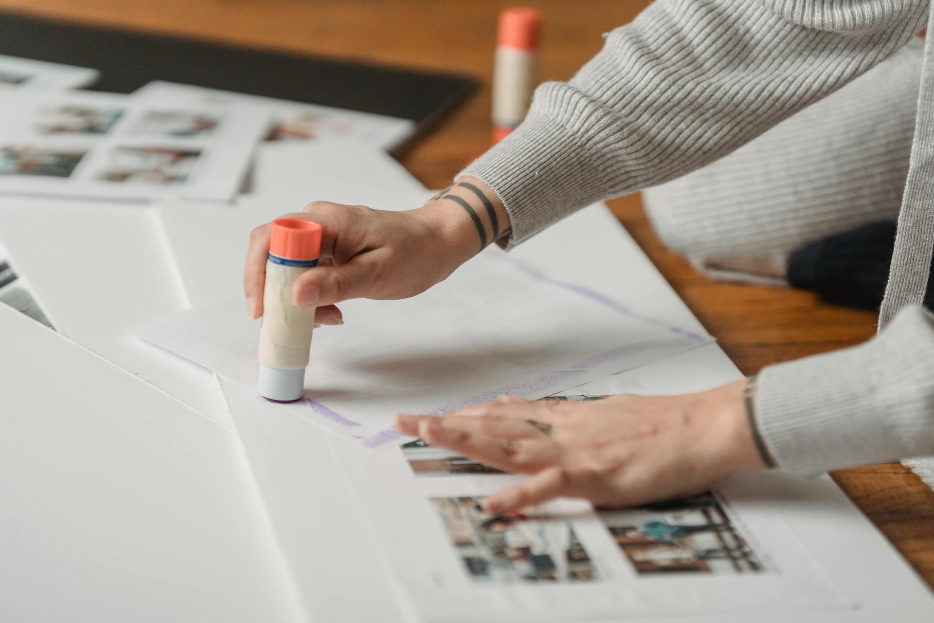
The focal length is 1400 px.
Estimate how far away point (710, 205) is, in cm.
100.3
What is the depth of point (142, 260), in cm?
91.5
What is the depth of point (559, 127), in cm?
81.3
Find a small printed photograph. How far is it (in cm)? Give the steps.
Pixel: (681, 538)
Edges: (601, 519), (759, 558)
Size in the image = sqrt((759 - 601)**2 + (558 - 519)**2) = 163 px
Actual size ~ 7.9 cm
Depth = focal length * actual size / size in the image = 1400 * 7.9 / 163 = 67.9 cm
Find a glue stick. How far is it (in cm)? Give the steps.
Pixel: (284, 312)
Edges: (278, 402), (293, 219)
Size in the image = sqrt((293 - 278)**2 + (402 - 219)**2) = 184 px
Actual size ~ 9.4 cm
Depth = focal length * actual size / size in the image = 1400 * 9.4 / 184 = 71.5 cm
